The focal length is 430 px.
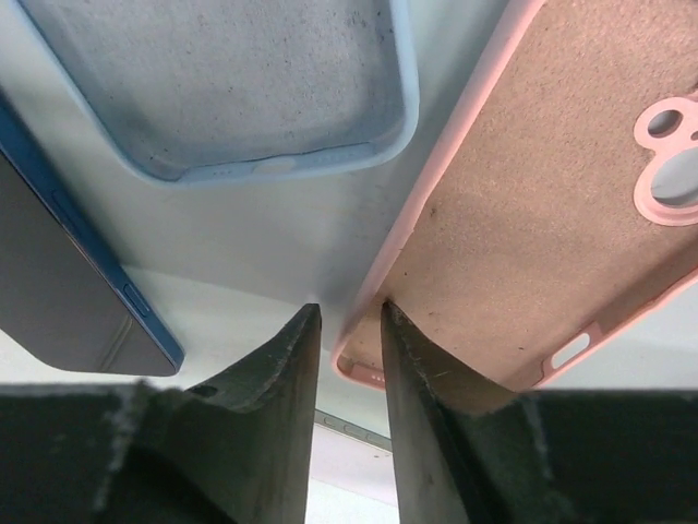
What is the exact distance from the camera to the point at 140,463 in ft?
0.11

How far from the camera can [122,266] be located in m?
0.16

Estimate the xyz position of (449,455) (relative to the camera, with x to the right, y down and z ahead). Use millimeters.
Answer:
(12, 24, 52)

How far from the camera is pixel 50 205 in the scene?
0.13 metres

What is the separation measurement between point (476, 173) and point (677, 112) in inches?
1.76

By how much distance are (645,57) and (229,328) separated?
0.548ft

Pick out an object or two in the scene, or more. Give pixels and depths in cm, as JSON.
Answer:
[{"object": "light blue empty case", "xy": [240, 76], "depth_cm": 10.2}, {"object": "pink case", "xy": [545, 207], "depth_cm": 11.3}]

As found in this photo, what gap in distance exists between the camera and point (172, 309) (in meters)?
0.18

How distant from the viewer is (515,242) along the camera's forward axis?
12.2cm

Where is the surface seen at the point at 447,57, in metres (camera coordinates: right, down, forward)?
(0.022, -0.045, 0.095)

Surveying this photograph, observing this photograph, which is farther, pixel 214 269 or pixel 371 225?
pixel 214 269

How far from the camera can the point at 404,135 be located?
0.10m

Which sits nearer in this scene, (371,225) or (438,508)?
(438,508)

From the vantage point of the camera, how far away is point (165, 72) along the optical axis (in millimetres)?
104

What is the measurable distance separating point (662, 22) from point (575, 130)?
0.02m

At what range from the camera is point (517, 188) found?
0.360 ft

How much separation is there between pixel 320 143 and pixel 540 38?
0.179 feet

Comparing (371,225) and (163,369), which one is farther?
(163,369)
